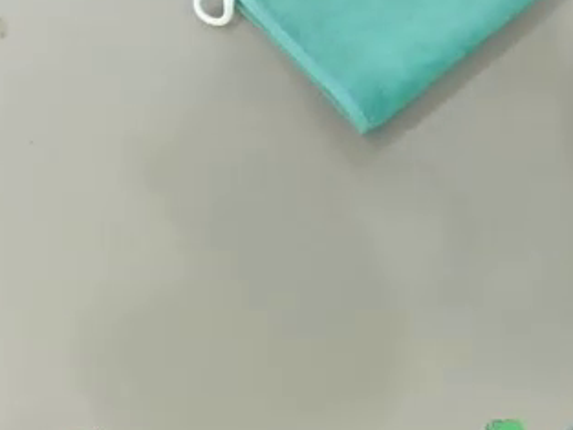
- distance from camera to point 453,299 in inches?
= 17
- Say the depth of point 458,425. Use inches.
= 16
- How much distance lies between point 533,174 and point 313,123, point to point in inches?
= 6
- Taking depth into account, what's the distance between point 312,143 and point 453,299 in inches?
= 5
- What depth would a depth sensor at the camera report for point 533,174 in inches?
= 16
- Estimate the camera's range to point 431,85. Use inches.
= 17
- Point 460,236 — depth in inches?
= 17
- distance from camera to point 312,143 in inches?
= 17
